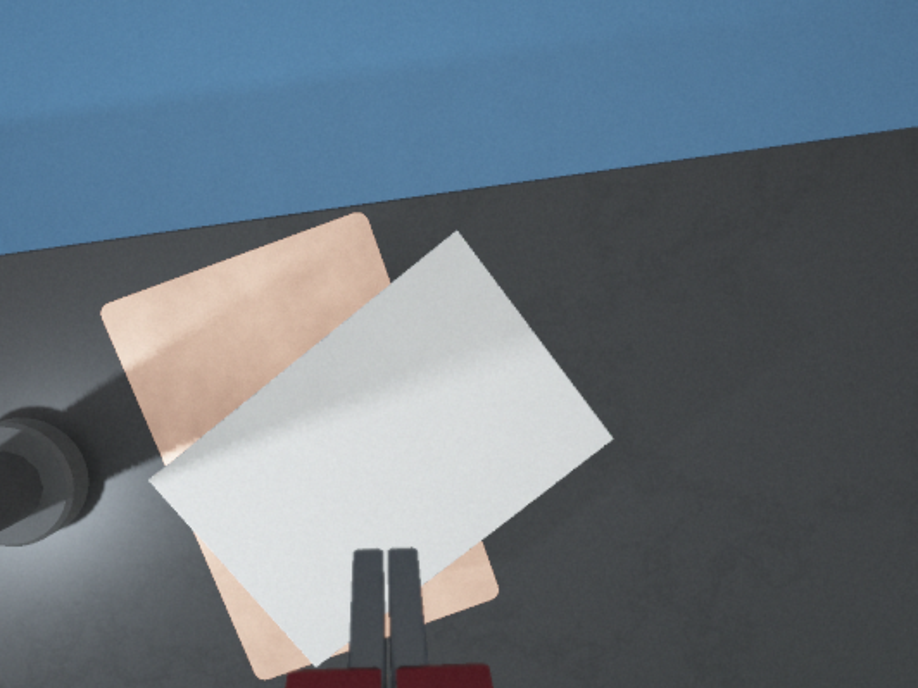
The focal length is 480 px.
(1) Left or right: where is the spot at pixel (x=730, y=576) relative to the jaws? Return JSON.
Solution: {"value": "right"}
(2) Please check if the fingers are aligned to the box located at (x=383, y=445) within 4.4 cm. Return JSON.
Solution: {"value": false}
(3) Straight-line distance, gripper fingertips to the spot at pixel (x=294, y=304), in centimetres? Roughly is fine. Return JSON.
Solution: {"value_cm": 26}
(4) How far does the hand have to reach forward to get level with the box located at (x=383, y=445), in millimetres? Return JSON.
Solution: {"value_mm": 125}
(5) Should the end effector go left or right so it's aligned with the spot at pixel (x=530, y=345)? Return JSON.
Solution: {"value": "right"}
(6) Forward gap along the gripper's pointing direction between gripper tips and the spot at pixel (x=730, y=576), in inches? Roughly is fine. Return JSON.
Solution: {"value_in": 6}
